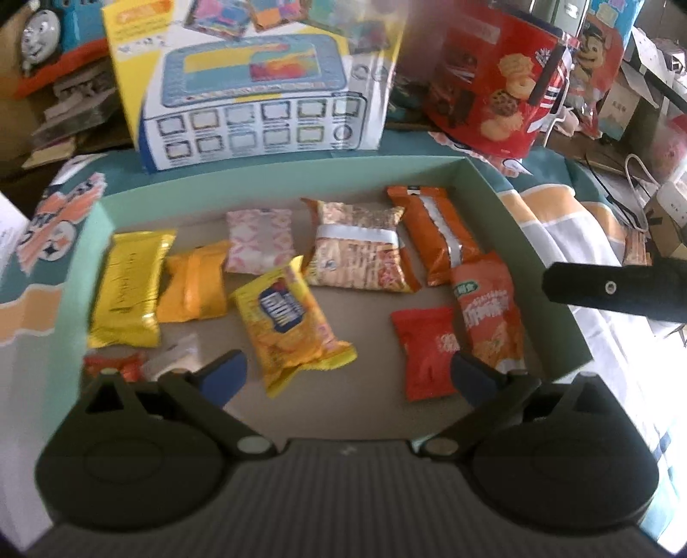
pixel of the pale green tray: (481, 180)
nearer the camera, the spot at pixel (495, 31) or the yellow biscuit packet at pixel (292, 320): yellow biscuit packet at pixel (292, 320)
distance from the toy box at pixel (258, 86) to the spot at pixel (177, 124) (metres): 0.102
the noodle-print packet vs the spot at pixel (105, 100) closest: noodle-print packet
